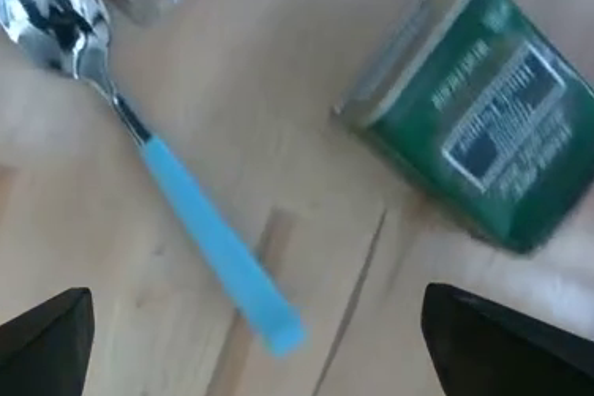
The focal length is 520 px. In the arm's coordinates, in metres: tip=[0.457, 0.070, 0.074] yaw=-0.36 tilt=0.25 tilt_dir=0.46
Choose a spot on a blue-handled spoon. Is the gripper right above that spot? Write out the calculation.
Blue-handled spoon: at (177, 205)
Where the gripper would land: (220, 248)
Error right in the picture ≈ -0.014 m
Error up in the picture ≈ 0.015 m
Picture right, in the arm's axes = (cos(yaw), sin(yaw)) = (cos(-0.36), sin(-0.36)) = (0.936, -0.352)
Picture up, in the arm's axes = (-sin(yaw), cos(yaw)) = (0.352, 0.936)
Move = error right · picture right + error up · picture up = -0.014 · (0.936, -0.352) + 0.015 · (0.352, 0.936) = (-0.008, 0.019) m
Target = tip + move = (0.457, 0.070) + (-0.008, 0.019) = (0.449, 0.089) m
Distance to move = √((-0.008)² + 0.019²) = 0.021 m
Lined up (within 0.02 m)? 0.021 ≥ 0.02, so no
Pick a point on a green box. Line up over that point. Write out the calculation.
Green box: at (484, 104)
Where the gripper would land: (220, 248)
Error right in the picture ≈ 0.080 m
Error up in the picture ≈ 0.047 m
Picture right, in the arm's axes = (cos(yaw), sin(yaw)) = (cos(-0.36), sin(-0.36)) = (0.936, -0.352)
Picture up, in the arm's axes = (-sin(yaw), cos(yaw)) = (0.352, 0.936)
Move = error right · picture right + error up · picture up = 0.080 · (0.936, -0.352) + 0.047 · (0.352, 0.936) = (0.091, 0.016) m
Target = tip + move = (0.457, 0.070) + (0.091, 0.016) = (0.548, 0.086) m
Distance to move = √(0.091² + 0.016²) = 0.092 m
Lined up before the move (within 0.02 m)? 0.092 ≥ 0.02, so no
